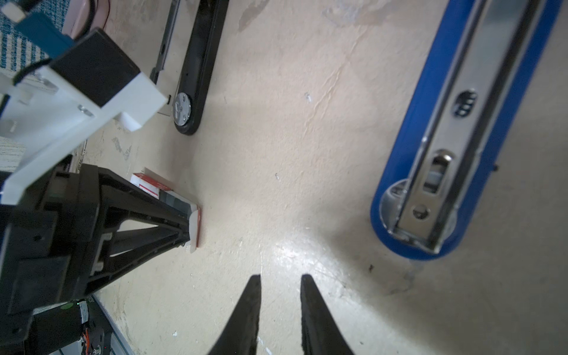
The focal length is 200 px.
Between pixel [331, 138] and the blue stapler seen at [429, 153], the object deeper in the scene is pixel [331, 138].
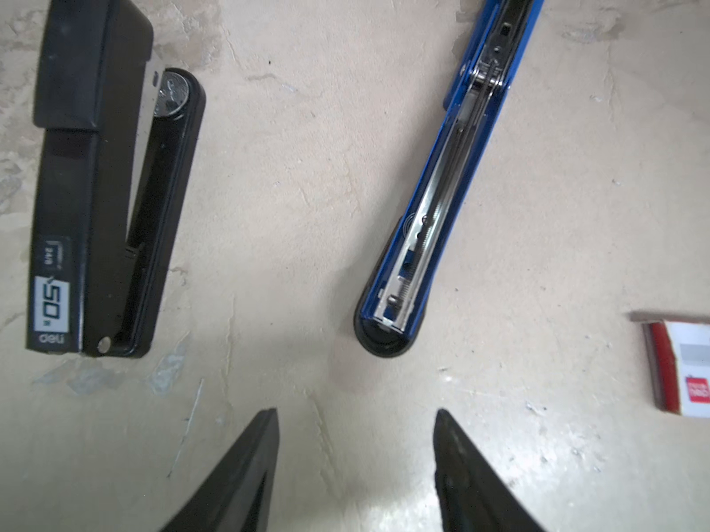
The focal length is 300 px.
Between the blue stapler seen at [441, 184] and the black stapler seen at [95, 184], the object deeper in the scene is the blue stapler.
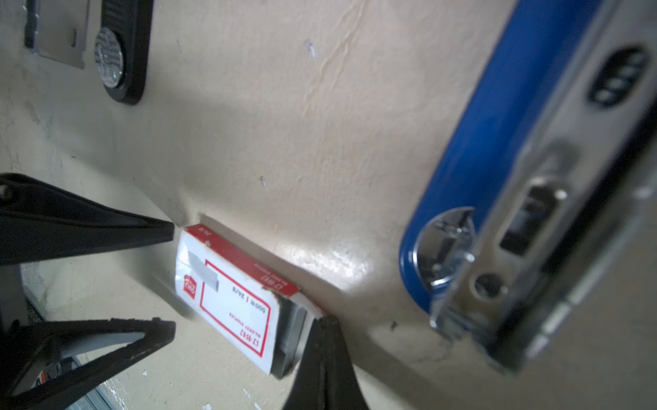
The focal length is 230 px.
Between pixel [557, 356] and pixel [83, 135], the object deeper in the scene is pixel [83, 135].
